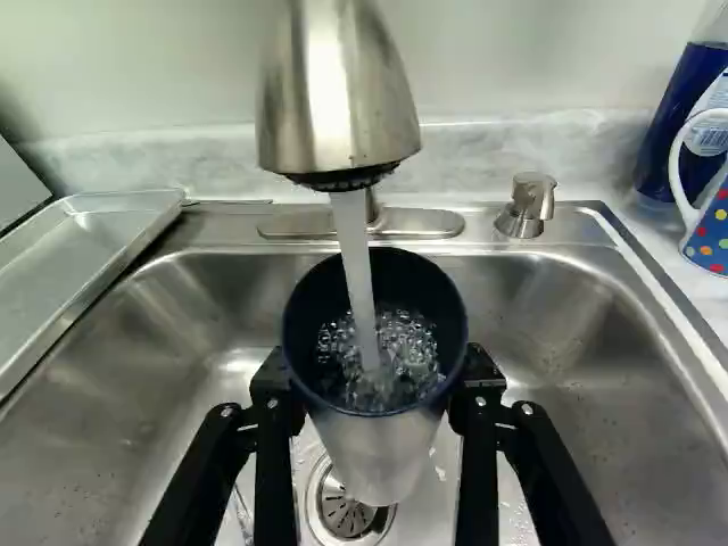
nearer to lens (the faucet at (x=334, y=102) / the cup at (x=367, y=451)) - the faucet
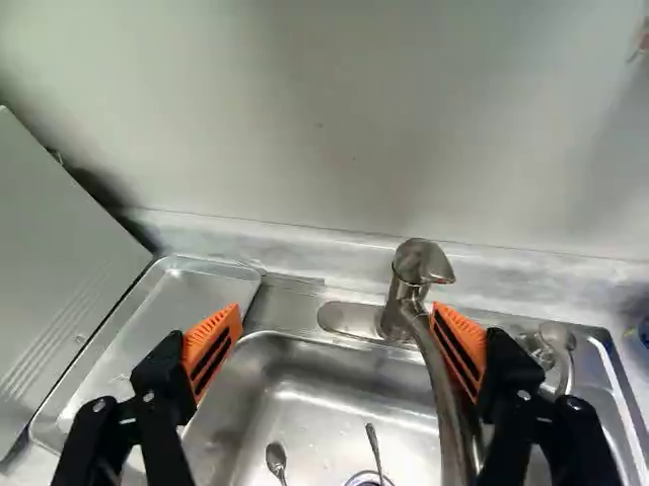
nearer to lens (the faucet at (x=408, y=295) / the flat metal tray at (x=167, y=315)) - the faucet
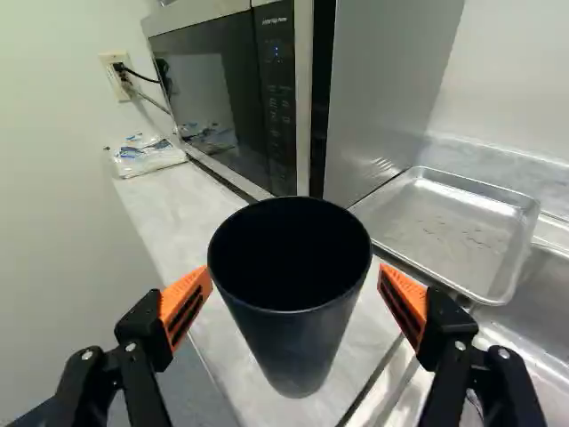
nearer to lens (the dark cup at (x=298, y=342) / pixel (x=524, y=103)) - the dark cup at (x=298, y=342)
